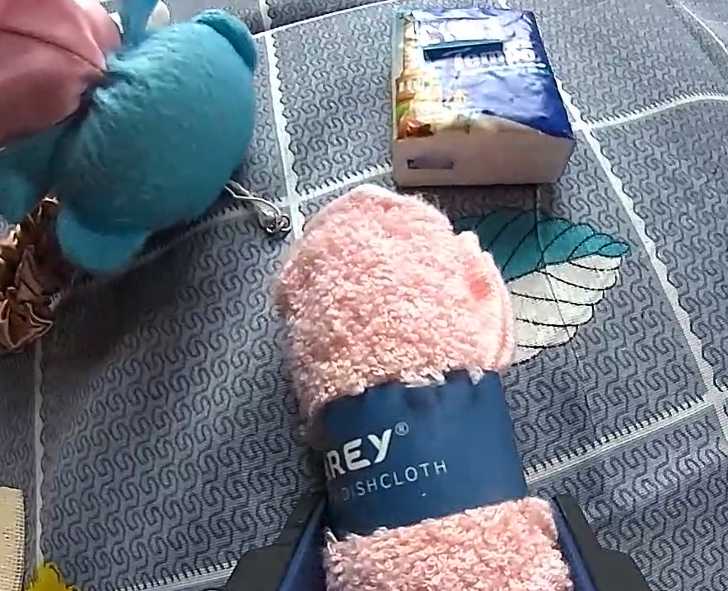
Tell me if the tissue pack at pixel (x=478, y=95) is beyond 23 centimetres from the camera. True or false?
false
Point (x=333, y=51) and the rolled pink dishcloth at pixel (x=404, y=309): which of them is farther from the lens?
point (x=333, y=51)
I want the depth gap: how far behind point (x=374, y=300) is point (x=213, y=15)?
4 centimetres
Estimate the camera's range to point (x=541, y=181).
15 centimetres
Can you estimate how far point (x=541, y=181) is from point (x=404, y=101)?
5 centimetres
How far off is point (x=561, y=514) from whoever took this picture?
9 centimetres
